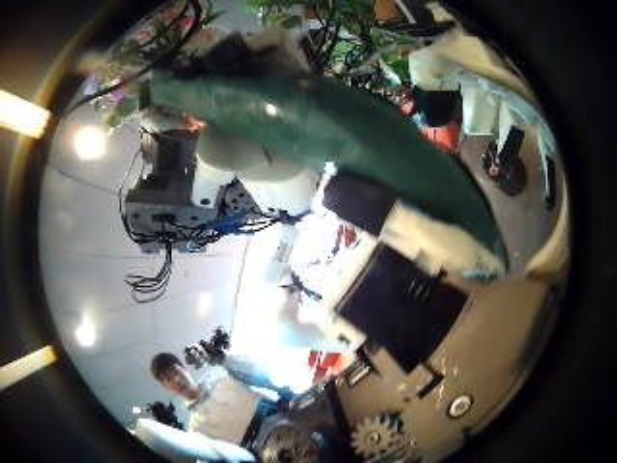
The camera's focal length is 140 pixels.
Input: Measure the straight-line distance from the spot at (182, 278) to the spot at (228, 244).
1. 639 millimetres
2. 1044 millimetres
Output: 2
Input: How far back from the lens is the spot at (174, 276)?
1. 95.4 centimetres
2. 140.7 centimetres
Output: 2
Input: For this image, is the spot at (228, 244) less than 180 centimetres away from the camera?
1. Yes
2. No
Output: 2
